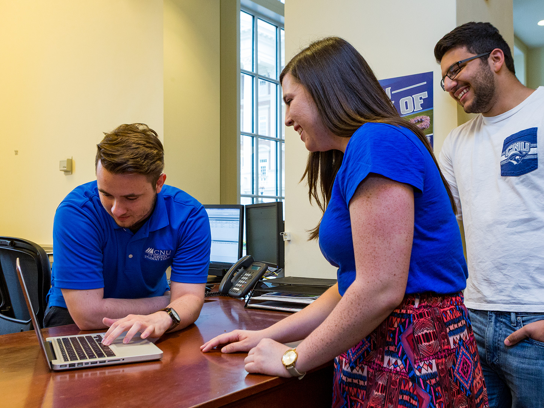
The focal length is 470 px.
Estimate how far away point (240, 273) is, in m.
2.156
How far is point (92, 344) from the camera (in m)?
1.091
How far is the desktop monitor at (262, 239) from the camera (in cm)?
275.8
